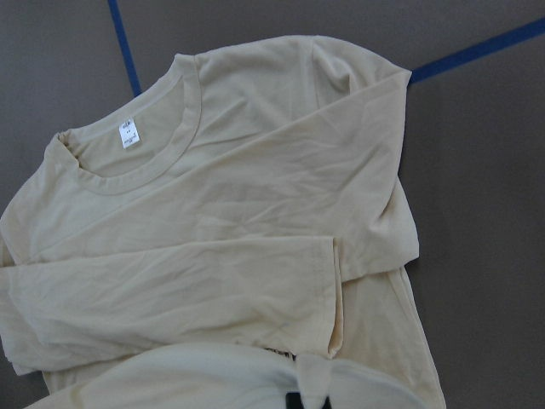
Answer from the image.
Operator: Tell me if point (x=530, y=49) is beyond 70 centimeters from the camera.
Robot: no
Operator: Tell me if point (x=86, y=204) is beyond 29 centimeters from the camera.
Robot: yes
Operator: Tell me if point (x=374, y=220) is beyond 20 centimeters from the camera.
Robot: yes
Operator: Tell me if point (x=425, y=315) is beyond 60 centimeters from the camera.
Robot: no
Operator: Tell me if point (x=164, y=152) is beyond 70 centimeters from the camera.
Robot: no
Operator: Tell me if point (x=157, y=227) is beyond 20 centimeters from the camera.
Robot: yes
